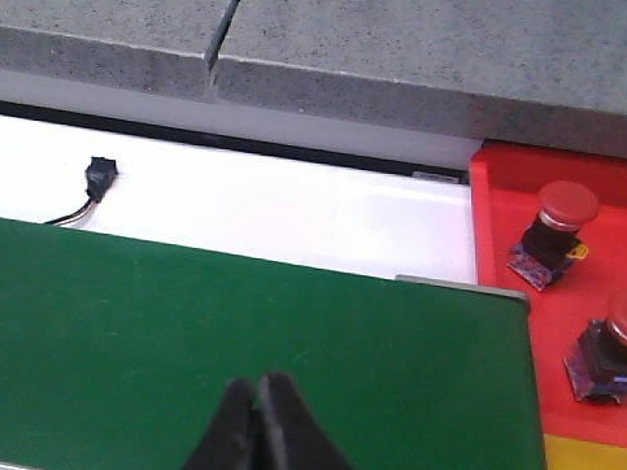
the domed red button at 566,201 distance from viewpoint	41.6 centimeters.
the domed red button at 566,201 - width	3.5 centimeters.
